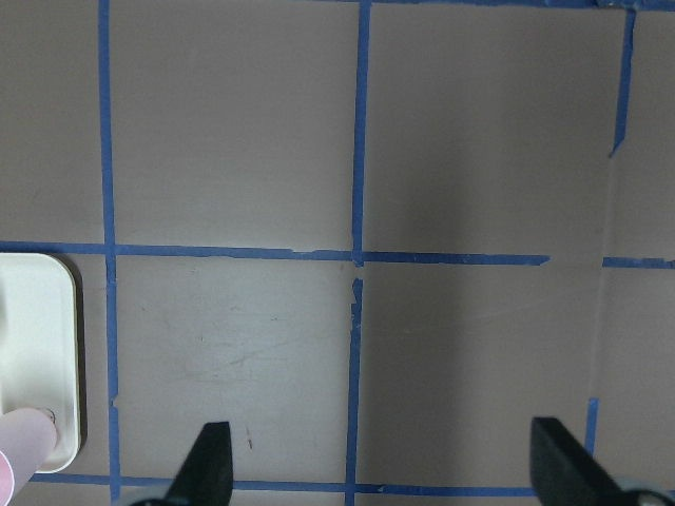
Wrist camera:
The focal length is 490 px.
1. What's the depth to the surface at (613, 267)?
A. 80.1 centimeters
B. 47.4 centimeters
B
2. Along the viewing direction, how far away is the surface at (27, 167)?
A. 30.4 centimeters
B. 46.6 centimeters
B
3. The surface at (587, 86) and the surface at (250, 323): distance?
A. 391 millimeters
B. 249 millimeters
A
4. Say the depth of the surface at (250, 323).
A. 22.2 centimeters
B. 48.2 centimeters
B
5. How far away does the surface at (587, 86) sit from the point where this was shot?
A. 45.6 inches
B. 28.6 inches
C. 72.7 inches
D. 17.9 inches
D
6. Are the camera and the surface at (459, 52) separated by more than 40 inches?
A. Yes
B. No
B
